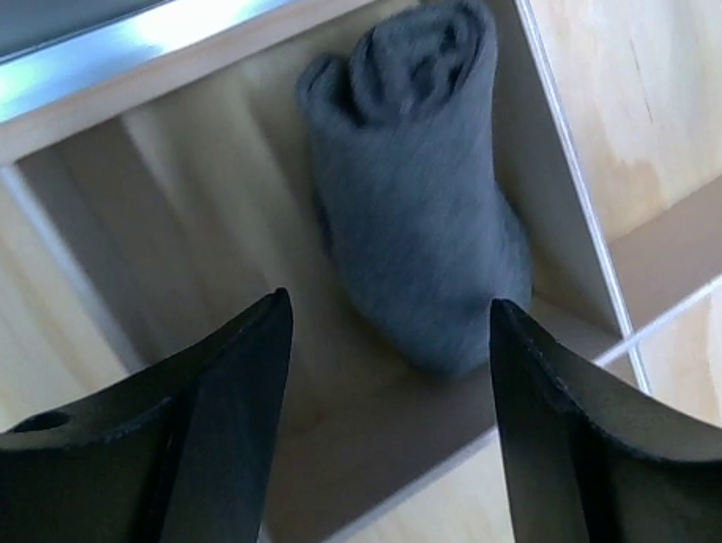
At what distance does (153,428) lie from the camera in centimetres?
7.7

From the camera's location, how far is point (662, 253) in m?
0.19

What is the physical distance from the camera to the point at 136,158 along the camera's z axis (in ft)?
0.51

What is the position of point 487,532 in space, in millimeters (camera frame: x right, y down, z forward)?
(46, 93, 222)

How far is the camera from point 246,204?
0.17 meters

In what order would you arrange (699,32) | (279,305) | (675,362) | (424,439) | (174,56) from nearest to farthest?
(174,56) < (279,305) < (424,439) < (699,32) < (675,362)

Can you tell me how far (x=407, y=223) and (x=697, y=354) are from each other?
0.529 feet

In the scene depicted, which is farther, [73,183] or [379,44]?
[73,183]

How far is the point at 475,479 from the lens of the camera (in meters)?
0.21

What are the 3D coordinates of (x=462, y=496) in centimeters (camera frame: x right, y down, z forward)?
(3.6, 7.8, 21.5)

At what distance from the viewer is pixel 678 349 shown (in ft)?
0.76

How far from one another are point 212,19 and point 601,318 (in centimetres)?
13.1

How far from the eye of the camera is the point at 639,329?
0.17 meters

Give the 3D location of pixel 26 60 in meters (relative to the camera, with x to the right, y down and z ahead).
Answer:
(-0.078, -0.049, 0.147)

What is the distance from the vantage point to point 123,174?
15.6 cm

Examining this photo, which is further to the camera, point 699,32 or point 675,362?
point 675,362

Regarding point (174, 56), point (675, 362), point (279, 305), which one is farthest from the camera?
point (675, 362)

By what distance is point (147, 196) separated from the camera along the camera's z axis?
0.520ft

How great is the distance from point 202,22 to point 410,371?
11.4 cm

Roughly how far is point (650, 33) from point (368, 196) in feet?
0.41

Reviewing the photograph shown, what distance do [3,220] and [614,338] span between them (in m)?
0.16

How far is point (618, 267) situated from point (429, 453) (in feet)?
0.29

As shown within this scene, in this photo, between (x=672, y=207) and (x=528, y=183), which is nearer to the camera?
(x=528, y=183)
